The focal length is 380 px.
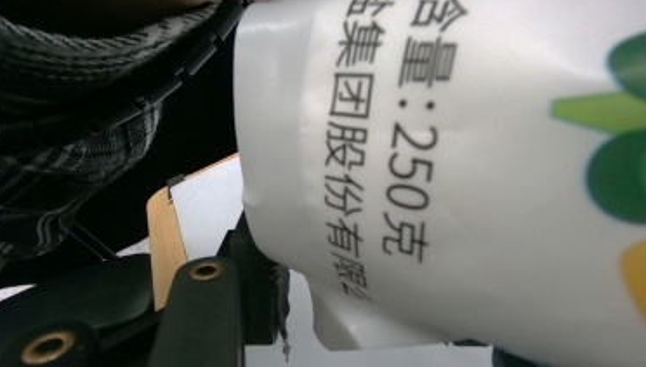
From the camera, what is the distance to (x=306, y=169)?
2.59 inches

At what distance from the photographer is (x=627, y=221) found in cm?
4.2

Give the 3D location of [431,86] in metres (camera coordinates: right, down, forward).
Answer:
(0.015, -0.013, 0.052)

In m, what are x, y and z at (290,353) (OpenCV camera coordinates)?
(-0.017, 0.092, 0.202)

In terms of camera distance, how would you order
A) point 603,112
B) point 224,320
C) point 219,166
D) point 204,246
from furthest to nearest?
point 219,166, point 204,246, point 224,320, point 603,112

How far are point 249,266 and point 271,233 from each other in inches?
0.56

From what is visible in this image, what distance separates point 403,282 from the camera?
6.3 cm

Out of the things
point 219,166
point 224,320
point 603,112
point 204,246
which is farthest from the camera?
point 219,166

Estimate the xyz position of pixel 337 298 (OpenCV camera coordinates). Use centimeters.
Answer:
(0.3, 2.4, 8.0)

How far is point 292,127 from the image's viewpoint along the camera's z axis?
6.5 centimetres

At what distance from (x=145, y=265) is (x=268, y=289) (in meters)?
0.312

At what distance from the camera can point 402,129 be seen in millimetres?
54

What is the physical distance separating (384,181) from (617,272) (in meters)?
0.030

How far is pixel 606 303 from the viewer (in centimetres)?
4.6

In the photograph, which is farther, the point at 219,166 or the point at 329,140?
the point at 219,166

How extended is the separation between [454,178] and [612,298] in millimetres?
23

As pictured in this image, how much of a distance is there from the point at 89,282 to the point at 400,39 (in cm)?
38.4

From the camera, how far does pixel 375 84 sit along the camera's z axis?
56mm

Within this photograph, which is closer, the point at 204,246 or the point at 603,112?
the point at 603,112

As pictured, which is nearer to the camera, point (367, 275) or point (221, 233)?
point (367, 275)

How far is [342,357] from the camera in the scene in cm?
19.2

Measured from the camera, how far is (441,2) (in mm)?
52
